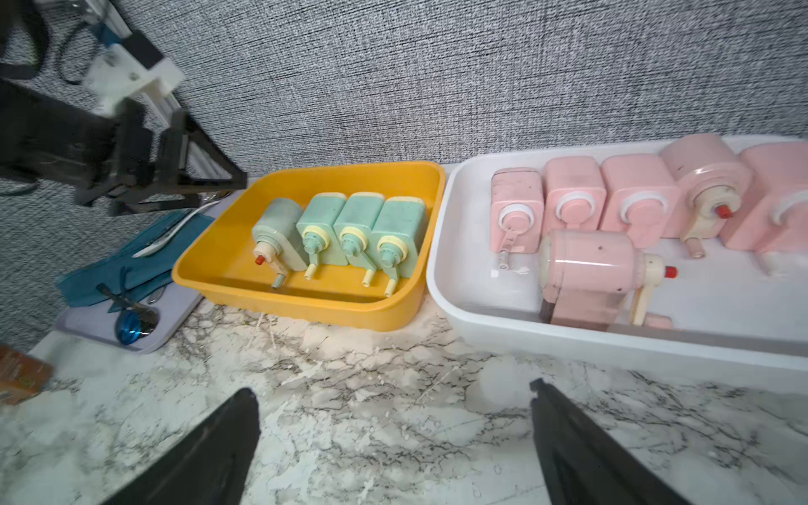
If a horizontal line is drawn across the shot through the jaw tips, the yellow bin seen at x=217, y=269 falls above it.
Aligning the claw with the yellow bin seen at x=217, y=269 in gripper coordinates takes 0.275 m left and 0.138 m down.
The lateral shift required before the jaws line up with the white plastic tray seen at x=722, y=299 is 0.303 m right.
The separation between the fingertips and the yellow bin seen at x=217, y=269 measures 0.437 m.
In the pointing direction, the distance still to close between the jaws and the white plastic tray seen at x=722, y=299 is 0.153 m.
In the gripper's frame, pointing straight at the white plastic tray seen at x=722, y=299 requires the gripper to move down.
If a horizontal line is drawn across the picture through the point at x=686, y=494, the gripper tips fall above it.
